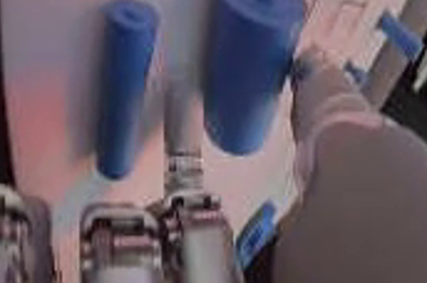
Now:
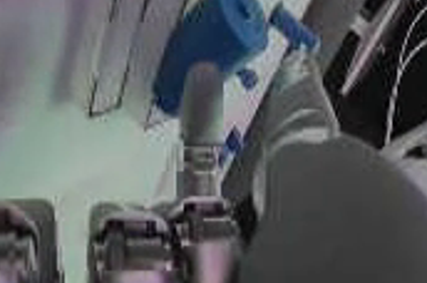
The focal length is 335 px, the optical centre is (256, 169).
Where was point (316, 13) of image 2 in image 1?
[408, 14]
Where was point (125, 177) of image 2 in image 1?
[253, 161]
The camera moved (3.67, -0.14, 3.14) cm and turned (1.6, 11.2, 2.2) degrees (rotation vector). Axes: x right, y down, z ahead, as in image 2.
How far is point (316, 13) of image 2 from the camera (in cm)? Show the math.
Same point in image 1: (408, 14)
Lens distortion: too large to triangulate
Depth by eye ≈ 39.4 cm
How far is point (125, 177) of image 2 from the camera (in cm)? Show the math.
Same point in image 1: (253, 161)
Lens distortion: too large to triangulate
Depth by eye ≈ 21.4 cm
